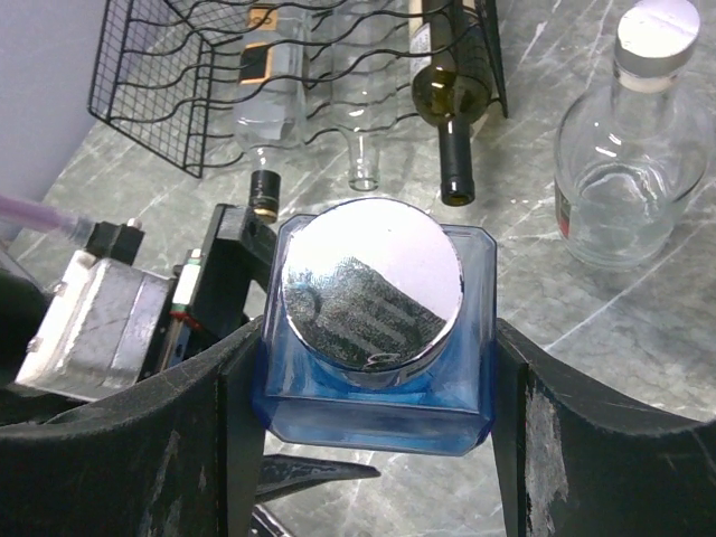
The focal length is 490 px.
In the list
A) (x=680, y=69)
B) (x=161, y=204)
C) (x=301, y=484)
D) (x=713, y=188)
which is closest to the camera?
(x=680, y=69)

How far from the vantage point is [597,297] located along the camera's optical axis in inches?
15.34

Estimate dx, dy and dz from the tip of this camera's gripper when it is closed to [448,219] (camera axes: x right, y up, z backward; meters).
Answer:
(0.079, 0.065, -0.313)

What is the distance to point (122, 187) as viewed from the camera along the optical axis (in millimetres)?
650

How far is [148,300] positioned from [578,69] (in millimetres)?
442

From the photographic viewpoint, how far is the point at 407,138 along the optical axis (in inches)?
19.84

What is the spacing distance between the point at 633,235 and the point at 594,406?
0.946 feet

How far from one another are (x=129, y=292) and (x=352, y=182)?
30.1cm

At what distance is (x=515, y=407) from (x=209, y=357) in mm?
68

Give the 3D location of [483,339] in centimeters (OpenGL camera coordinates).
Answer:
(3.2, -1.8, -12.0)

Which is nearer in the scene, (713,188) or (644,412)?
(644,412)

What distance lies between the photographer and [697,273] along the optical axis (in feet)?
1.196

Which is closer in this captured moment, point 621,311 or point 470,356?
point 470,356

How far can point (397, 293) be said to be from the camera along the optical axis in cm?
10.1

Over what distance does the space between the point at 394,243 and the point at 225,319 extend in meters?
0.162

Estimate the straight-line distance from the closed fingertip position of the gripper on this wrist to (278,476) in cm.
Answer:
12.9

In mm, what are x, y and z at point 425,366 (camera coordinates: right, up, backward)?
(15, -22, -109)

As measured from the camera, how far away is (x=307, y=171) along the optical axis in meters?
0.542

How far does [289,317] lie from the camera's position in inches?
4.07

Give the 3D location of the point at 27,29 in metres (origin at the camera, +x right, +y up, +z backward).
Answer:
(-0.398, 0.289, -0.618)

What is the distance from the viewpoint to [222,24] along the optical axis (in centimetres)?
66.5

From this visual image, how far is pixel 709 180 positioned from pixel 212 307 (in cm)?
40.1

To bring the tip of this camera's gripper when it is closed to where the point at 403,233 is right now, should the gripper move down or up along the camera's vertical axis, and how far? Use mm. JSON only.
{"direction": "up", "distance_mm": 26}

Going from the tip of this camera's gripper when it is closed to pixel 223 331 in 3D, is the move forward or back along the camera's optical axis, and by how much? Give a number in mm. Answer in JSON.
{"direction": "forward", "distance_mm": 95}

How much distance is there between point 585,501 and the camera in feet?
0.209

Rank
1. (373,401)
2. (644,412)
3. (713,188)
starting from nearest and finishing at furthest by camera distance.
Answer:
(644,412) → (373,401) → (713,188)
